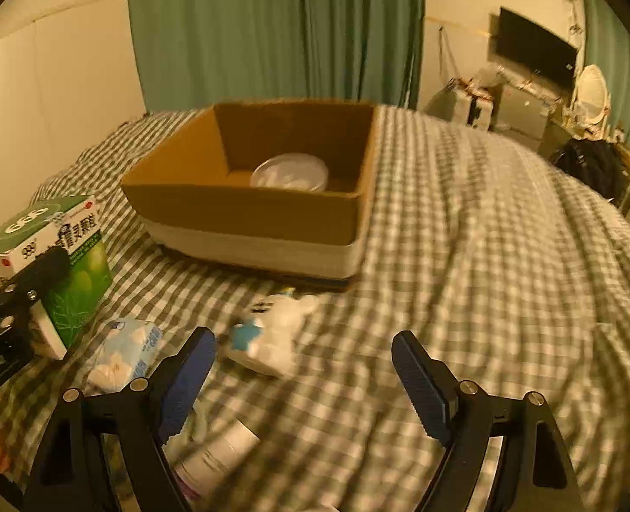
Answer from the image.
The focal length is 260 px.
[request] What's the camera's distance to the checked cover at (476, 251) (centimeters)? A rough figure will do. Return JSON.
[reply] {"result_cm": 24}
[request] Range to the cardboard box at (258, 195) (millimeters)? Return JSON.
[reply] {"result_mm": 164}
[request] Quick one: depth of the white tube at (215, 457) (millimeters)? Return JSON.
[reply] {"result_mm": 121}
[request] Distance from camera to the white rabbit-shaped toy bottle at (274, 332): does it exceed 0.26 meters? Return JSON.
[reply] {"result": false}
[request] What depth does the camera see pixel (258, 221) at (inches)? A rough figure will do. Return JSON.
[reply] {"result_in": 7}
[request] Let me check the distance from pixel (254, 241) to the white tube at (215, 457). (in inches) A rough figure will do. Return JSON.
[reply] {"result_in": 6}
